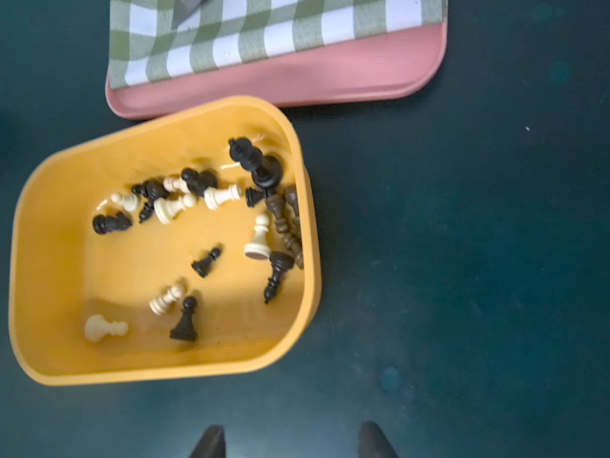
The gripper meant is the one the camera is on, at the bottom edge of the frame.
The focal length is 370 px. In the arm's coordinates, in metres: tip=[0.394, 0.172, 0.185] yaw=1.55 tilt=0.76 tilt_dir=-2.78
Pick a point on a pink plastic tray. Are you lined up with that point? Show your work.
Pink plastic tray: pixel (288, 85)
Where the gripper would land if it went straight down: (365, 376)
Error right in the image ≈ -0.050 m
Error up in the image ≈ 0.212 m
Image right, in the arm's axes = (cos(yaw), sin(yaw)) = (cos(1.55), sin(1.55)) = (0.021, 1.000)
Image up, in the arm's axes = (-sin(yaw), cos(yaw)) = (-1.000, 0.021)
Move = error right * image right + error up * image up = -0.050 * (0.021, 1.000) + 0.212 * (-1.000, 0.021) = (-0.213, -0.046) m
Target = tip + move = (0.394, 0.172) + (-0.213, -0.046) = (0.181, 0.126) m
Length of the move = sqrt((-0.213)^2 + (-0.046)^2) = 0.218 m
Lined up (within 0.02 m)? 0.218 >= 0.02, so no
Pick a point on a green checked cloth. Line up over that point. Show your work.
Green checked cloth: pixel (261, 22)
Where the gripper would land if it went straight down: (365, 376)
Error right in the image ≈ -0.073 m
Error up in the image ≈ 0.268 m
Image right, in the arm's axes = (cos(yaw), sin(yaw)) = (cos(1.55), sin(1.55)) = (0.021, 1.000)
Image up, in the arm's axes = (-sin(yaw), cos(yaw)) = (-1.000, 0.021)
Move = error right * image right + error up * image up = -0.073 * (0.021, 1.000) + 0.268 * (-1.000, 0.021) = (-0.270, -0.067) m
Target = tip + move = (0.394, 0.172) + (-0.270, -0.067) = (0.124, 0.105) m
Length of the move = sqrt((-0.270)^2 + (-0.067)^2) = 0.278 m
Lined up to begin with (within 0.02 m)? 0.278 >= 0.02, so no
